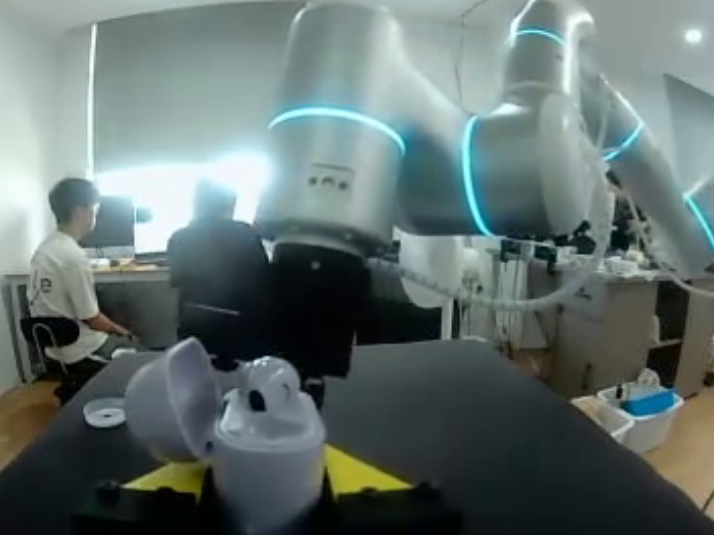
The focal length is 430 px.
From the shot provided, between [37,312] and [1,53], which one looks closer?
[37,312]

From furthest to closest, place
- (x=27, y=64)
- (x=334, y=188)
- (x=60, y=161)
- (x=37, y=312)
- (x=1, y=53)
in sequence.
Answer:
(x=60, y=161), (x=27, y=64), (x=1, y=53), (x=37, y=312), (x=334, y=188)

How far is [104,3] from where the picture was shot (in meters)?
2.062

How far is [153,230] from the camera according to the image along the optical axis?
260.1 centimetres

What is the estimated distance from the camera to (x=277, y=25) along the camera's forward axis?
2.567m

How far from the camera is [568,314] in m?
1.972

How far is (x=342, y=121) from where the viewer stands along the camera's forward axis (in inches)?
10.09

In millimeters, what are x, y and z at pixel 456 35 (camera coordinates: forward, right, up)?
(2835, 827, 1719)

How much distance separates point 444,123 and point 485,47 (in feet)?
10.359

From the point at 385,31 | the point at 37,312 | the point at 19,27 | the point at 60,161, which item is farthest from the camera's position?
the point at 60,161

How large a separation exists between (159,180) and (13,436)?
1.851 metres

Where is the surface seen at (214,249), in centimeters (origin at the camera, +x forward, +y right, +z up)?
(178.9, -61.5, 8.3)

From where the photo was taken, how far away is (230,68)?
100.47 inches

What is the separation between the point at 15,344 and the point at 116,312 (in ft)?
2.293

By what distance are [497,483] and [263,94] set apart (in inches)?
107.47

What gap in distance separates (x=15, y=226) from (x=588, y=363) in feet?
10.601

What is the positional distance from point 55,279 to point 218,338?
5.136 feet

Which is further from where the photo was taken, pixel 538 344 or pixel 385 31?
pixel 538 344

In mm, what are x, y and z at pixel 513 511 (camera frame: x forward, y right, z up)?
(309, 146, -203)

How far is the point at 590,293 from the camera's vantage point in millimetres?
1784

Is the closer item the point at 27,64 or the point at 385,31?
the point at 385,31

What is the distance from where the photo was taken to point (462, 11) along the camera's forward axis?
2.741 metres

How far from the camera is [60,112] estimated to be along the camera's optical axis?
2377mm
